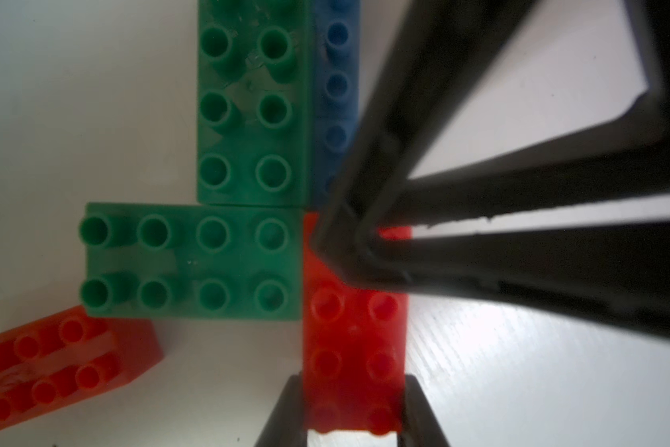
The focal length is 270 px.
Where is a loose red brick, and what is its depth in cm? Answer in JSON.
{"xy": [53, 369], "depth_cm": 9.5}
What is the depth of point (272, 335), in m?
0.12
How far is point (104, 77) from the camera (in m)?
0.11
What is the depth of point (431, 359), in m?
0.12
